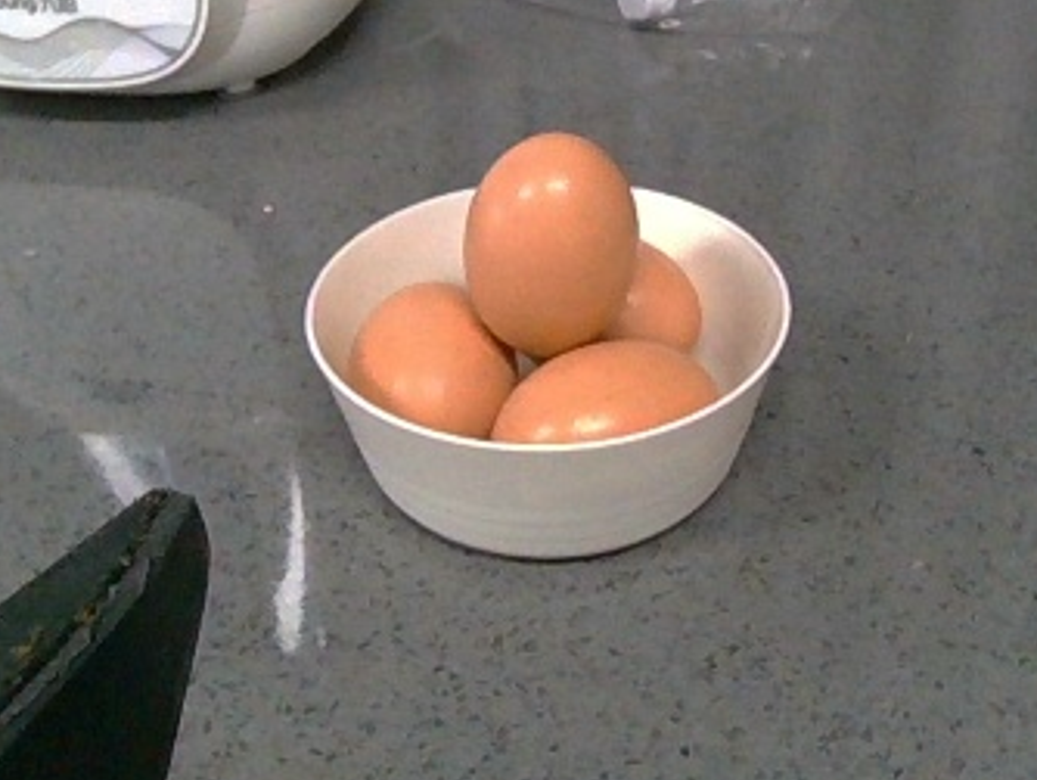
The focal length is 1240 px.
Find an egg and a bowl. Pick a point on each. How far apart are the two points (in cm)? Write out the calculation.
Egg: pixel (551, 231), depth ≈ 28.6 cm
Bowl: pixel (603, 495), depth ≈ 27.7 cm
Difference across the image ≈ 6.0 cm
Depth difference = 28.6 − 27.7 = 0.9 cm
Distance = √(difference across the image² + depth difference²) = √(6.0² + 0.9²) = 6.1 cm
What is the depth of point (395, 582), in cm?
29.1
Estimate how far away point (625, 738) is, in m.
0.253
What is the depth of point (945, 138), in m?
0.497
